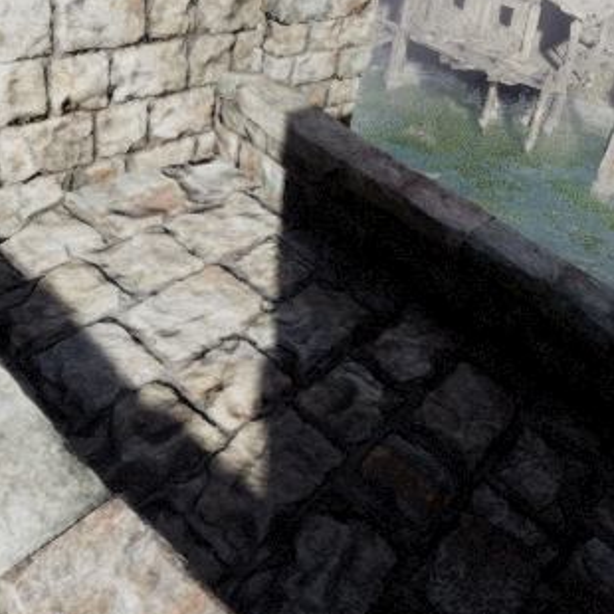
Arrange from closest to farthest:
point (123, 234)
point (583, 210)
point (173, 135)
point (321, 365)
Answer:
point (321, 365), point (123, 234), point (173, 135), point (583, 210)

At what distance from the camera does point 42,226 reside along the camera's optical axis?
502 cm

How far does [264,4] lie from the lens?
529 cm

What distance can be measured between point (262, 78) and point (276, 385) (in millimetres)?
2935

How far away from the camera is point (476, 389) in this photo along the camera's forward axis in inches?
174

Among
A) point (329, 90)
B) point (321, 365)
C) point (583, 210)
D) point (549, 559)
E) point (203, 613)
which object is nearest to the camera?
point (203, 613)

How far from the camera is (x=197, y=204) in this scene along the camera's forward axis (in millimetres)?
5474

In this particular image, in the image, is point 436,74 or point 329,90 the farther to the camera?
point 436,74

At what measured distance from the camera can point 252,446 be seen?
392 cm

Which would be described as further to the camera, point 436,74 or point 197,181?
point 436,74

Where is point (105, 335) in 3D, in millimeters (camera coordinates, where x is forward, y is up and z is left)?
(4366, -132, 1211)

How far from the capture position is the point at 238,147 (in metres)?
5.80

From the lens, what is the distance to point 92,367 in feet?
13.7

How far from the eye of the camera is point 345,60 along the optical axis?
19.9 ft

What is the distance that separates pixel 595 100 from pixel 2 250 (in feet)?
95.6

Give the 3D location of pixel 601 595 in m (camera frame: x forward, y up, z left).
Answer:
(3.50, -1.54, -1.61)

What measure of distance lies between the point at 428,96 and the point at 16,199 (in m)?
24.2

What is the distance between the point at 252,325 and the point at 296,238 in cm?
106

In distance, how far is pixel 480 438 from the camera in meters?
4.13

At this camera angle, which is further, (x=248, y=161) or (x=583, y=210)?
(x=583, y=210)

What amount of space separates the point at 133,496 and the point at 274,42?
3.72 metres

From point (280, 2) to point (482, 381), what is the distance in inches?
137

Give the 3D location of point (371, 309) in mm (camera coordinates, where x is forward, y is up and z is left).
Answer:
(4852, 0, -507)
